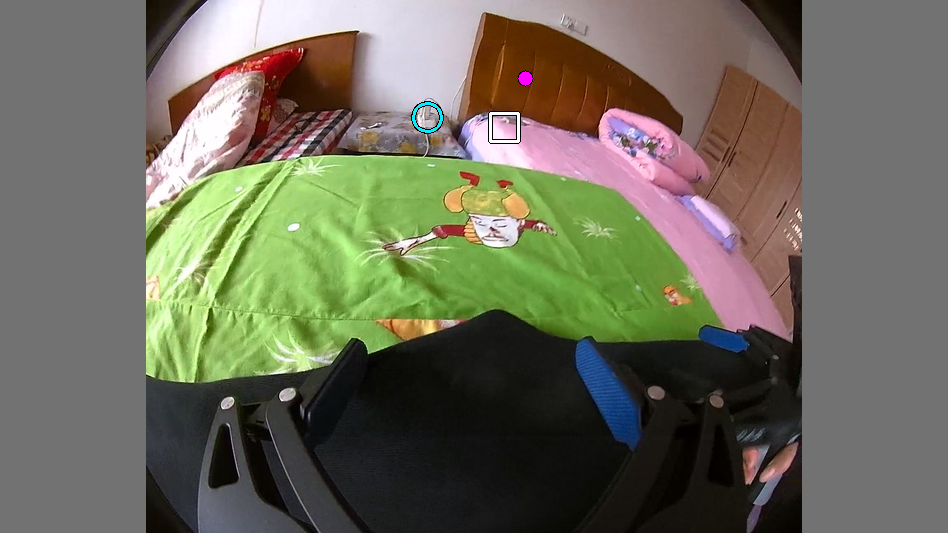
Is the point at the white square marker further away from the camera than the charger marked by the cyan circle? No
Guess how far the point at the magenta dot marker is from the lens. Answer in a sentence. From where the picture was taken, the point at the magenta dot marker is about 993 mm away.
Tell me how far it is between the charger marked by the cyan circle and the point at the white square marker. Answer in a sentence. Measured in 3D, the distance from the charger marked by the cyan circle to the point at the white square marker is 399 mm.
